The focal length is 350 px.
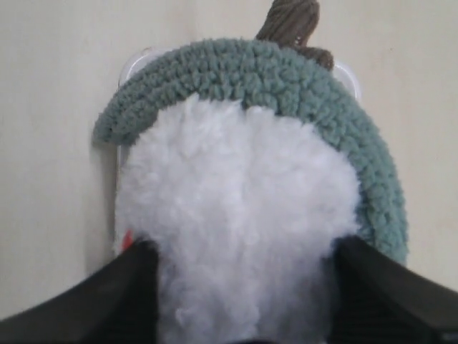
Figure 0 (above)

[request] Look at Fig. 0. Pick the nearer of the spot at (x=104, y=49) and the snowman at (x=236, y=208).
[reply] The snowman at (x=236, y=208)
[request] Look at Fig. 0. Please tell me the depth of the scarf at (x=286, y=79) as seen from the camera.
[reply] 0.109 m
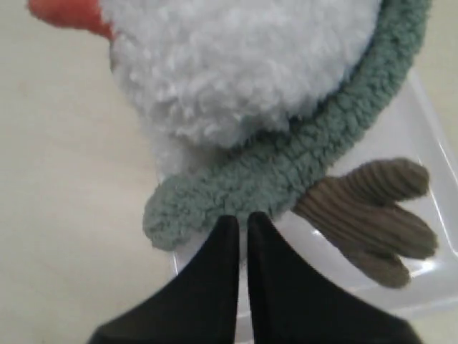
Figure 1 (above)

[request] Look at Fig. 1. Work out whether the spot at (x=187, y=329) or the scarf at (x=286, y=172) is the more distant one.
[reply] The scarf at (x=286, y=172)
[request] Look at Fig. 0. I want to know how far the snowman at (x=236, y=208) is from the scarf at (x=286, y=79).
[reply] 0.043 m
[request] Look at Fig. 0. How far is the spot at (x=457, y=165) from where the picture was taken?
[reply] 0.408 m
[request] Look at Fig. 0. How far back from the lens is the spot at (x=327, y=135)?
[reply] 0.110 m
